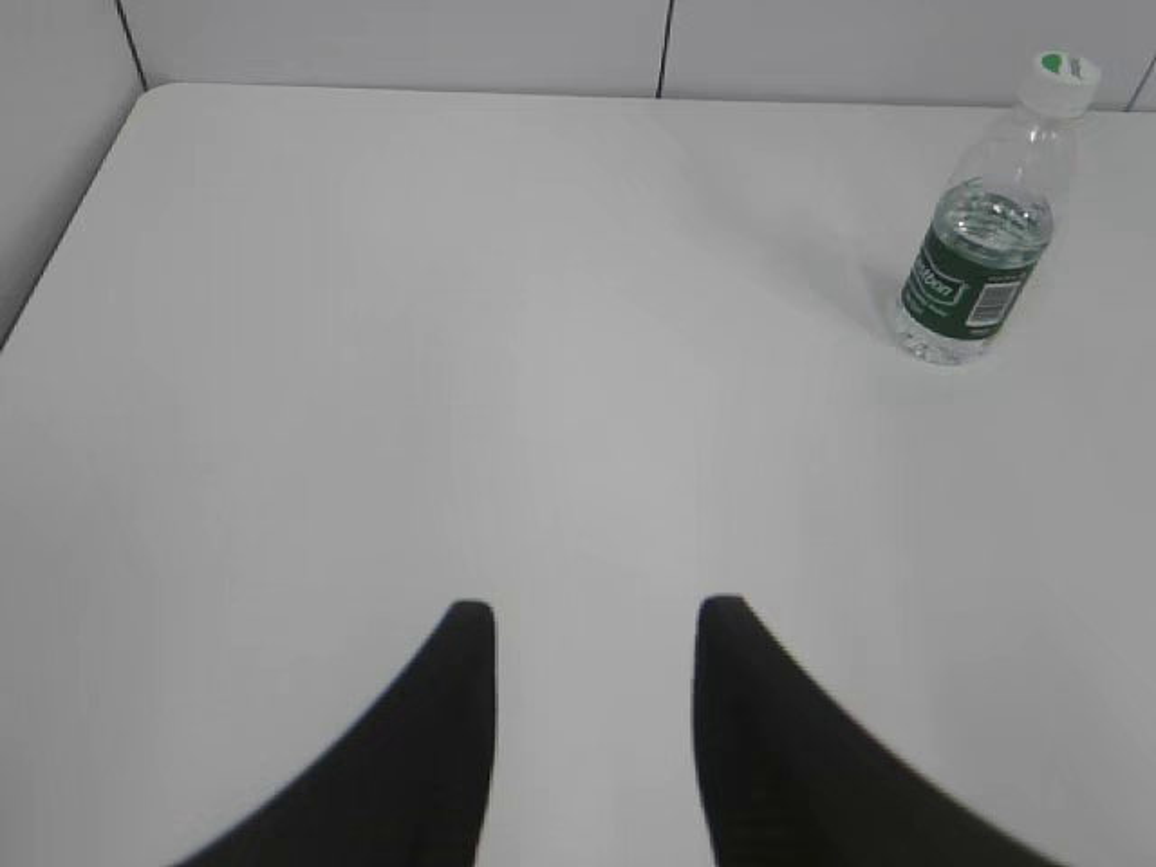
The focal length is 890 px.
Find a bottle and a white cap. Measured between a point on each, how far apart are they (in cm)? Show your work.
Bottle: pixel (988, 233), depth ≈ 46.7 cm
White cap: pixel (1057, 89), depth ≈ 42.6 cm
Offset in the image plane ≈ 6.2 cm
Depth offset = 46.7 - 42.6 = 4.1 cm
Total distance = √(offset in the image plane² + depth offset²) = √(6.2² + 4.1²) = 7.4 cm
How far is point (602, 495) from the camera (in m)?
0.447
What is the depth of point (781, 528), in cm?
44.0
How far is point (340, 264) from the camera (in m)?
0.551
